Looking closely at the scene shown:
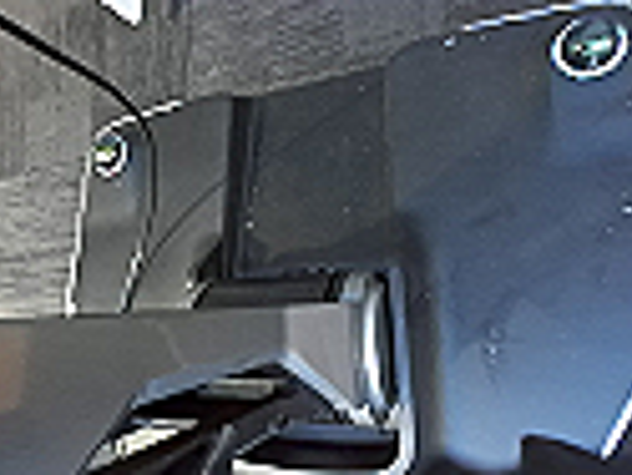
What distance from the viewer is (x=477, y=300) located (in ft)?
1.256

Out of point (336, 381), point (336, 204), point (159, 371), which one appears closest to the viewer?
point (159, 371)

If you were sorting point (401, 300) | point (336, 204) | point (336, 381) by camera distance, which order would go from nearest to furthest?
1. point (336, 381)
2. point (401, 300)
3. point (336, 204)

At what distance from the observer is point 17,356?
11.2 centimetres

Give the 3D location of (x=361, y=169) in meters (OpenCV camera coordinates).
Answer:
(0.050, -0.075, 0.487)

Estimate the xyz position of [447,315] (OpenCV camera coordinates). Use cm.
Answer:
(11.4, 6.8, 38.8)

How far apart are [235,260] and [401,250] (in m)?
0.191

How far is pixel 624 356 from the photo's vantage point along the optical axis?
0.339 meters

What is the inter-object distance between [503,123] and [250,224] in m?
0.284

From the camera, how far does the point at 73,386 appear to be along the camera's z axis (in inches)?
4.88

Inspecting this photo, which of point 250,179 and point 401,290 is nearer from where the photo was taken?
point 401,290

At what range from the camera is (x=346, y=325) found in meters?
0.309

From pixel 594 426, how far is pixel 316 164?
0.355m

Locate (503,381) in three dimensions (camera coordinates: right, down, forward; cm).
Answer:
(15.2, 11.7, 36.2)

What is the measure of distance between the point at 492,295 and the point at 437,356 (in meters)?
0.070

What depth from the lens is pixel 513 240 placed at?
385mm

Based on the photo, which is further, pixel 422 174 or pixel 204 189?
pixel 204 189

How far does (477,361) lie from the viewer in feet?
1.221

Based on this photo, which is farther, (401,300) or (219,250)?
(219,250)

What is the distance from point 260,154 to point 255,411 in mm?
368

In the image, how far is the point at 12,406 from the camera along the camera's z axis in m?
0.108

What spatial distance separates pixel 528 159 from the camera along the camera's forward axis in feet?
1.297

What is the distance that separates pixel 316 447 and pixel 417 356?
143 mm
